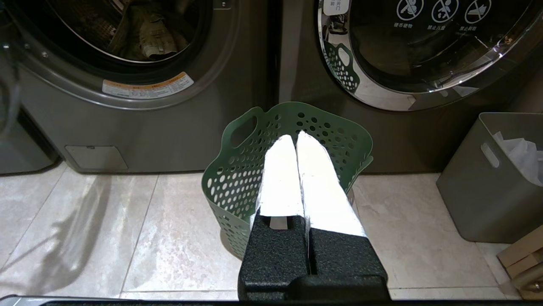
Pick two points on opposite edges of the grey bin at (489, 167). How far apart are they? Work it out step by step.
Real size ≈ 37.6 cm
Endpoints: (489, 112), (489, 242)
Apparent size = 242 − 112 = 130 px
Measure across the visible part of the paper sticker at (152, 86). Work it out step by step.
Real size ≈ 24.2 cm
Endpoints: (103, 91), (193, 82)
Apparent size = √((193 − 103)² + (91 − 82)²) = 90 px
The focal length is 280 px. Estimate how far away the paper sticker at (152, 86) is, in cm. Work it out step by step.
Depth = focal length × real size / apparent size = 280 × 24.2 / 90 = 75.3 cm
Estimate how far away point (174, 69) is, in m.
0.704
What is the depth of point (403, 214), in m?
0.873
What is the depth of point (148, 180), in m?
0.931
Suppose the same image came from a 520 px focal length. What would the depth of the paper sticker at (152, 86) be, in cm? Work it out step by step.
Depth = focal length × real size / apparent size = 520 × 24.2 / 90 = 139.8 cm
